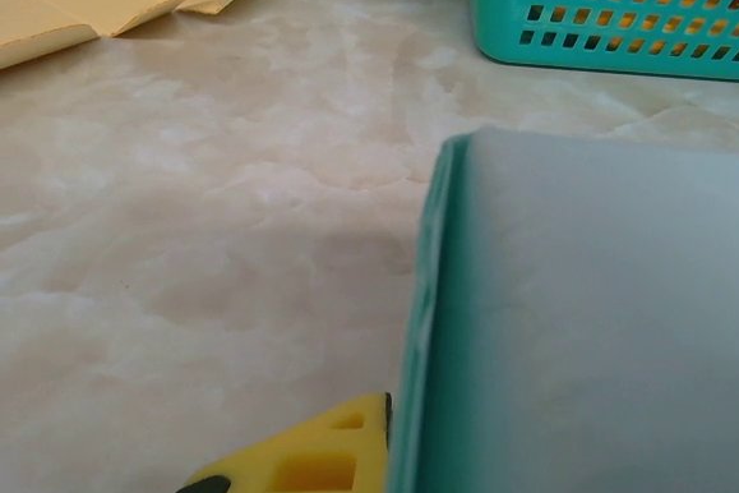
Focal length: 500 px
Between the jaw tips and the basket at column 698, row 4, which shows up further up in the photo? the basket at column 698, row 4
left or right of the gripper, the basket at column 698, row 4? right
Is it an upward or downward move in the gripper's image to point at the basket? up
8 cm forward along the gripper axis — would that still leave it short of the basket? yes
